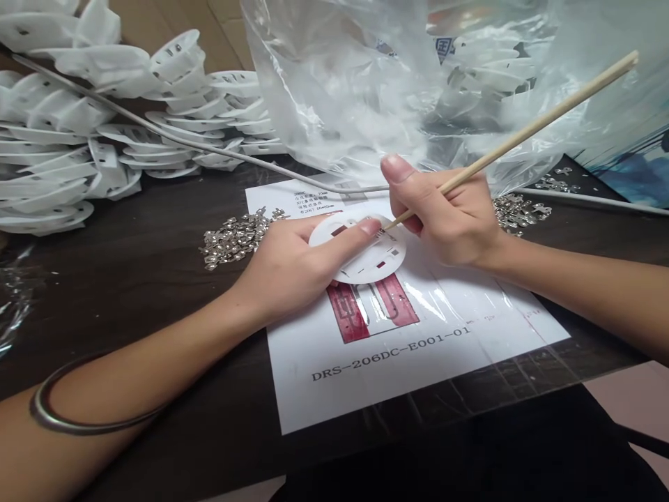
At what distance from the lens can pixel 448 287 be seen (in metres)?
0.168

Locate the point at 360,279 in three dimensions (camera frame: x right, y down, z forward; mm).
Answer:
(19, 27, 154)

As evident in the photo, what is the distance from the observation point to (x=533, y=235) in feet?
0.595

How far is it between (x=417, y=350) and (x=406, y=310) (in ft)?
0.117

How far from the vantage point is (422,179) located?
0.101 meters

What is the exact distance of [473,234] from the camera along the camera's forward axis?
4.25 inches

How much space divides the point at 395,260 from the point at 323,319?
0.277ft

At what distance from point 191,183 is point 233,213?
0.094 metres

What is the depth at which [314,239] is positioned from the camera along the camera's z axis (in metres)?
0.154

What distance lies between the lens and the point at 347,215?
15.5 centimetres

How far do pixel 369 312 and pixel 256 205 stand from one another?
0.652 feet

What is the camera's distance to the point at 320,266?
0.425 feet

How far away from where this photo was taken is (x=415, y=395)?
13.6 centimetres

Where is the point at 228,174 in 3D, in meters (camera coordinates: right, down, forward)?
(-0.133, -0.132, 0.313)

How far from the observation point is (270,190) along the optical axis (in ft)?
0.905

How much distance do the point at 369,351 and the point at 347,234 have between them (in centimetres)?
11.2

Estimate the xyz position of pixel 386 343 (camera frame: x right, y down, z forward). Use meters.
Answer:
(0.038, 0.090, 0.156)
